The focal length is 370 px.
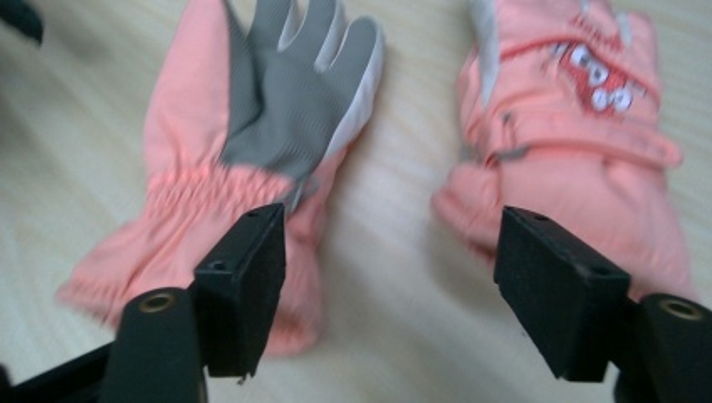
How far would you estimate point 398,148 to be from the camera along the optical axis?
0.662 feet

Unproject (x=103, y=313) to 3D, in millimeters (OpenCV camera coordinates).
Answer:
(-77, 34, 111)

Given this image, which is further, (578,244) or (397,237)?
(397,237)

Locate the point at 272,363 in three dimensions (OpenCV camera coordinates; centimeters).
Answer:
(-3.5, 7.0, 15.6)

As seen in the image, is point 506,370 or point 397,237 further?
point 397,237

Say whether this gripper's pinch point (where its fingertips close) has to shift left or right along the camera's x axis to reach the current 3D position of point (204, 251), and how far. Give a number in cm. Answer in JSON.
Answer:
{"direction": "left", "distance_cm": 5.6}

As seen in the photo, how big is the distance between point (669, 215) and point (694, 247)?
5.9 centimetres

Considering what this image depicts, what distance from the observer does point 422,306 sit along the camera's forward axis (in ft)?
0.536

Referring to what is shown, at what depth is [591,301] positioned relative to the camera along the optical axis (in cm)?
6.6

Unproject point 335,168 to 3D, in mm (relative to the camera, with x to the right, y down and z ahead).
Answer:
(-10, -16, 178)

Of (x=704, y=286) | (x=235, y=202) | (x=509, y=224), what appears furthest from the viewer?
(x=704, y=286)

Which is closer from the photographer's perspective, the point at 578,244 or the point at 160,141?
the point at 578,244

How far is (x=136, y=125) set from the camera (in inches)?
8.62

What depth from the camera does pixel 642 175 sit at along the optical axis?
140mm

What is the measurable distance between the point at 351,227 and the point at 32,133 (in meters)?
0.206

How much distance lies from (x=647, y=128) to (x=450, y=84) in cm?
10.2

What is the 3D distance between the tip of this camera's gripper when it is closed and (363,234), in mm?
69

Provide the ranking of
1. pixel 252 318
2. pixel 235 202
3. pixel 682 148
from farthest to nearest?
pixel 682 148 > pixel 235 202 > pixel 252 318

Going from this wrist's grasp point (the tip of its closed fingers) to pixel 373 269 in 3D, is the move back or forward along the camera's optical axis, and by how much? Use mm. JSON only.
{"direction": "forward", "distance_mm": 60}

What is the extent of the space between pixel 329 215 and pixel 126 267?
9.3 cm

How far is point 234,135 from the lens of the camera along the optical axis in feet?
0.525

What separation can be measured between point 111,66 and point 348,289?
221 millimetres

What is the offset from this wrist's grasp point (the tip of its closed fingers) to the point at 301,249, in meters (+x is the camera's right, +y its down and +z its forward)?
(-0.030, 0.012, 0.031)

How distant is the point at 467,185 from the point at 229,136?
0.104m

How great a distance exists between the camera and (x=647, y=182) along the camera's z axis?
0.458 ft

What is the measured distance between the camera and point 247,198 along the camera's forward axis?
0.140 m

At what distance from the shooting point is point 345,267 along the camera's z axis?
6.81 inches
